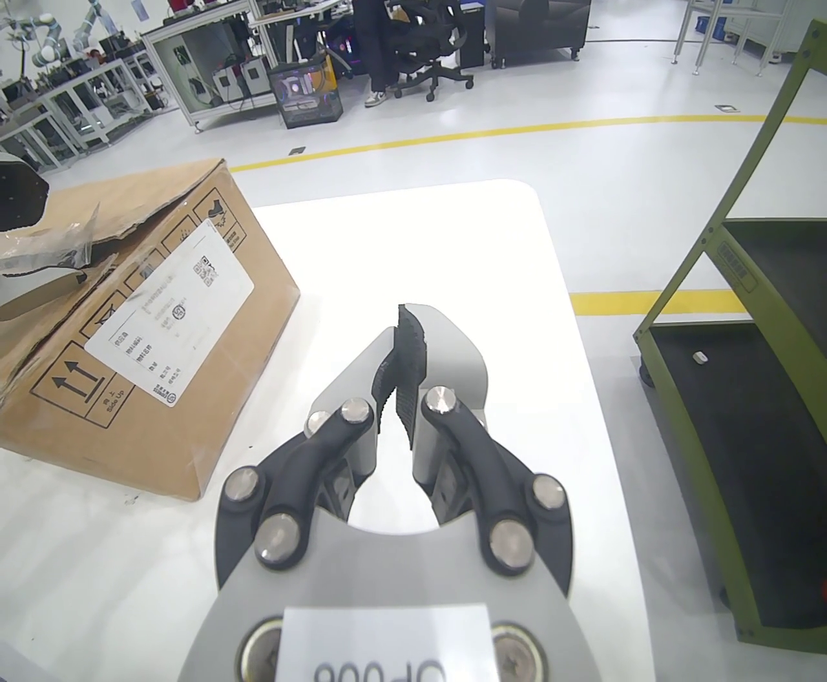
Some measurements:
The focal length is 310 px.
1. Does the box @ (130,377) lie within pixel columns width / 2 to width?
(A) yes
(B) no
(B)
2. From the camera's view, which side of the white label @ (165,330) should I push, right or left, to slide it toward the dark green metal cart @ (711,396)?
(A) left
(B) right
(A)
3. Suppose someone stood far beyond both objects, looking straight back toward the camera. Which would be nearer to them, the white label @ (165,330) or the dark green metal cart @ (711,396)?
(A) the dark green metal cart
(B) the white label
(A)
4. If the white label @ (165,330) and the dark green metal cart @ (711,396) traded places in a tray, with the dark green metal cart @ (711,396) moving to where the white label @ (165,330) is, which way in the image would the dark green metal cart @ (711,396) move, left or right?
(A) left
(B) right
(A)
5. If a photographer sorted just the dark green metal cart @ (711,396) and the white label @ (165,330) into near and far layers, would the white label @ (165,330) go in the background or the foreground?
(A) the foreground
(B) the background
(A)
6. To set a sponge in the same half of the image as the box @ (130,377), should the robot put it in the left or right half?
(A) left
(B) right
(A)
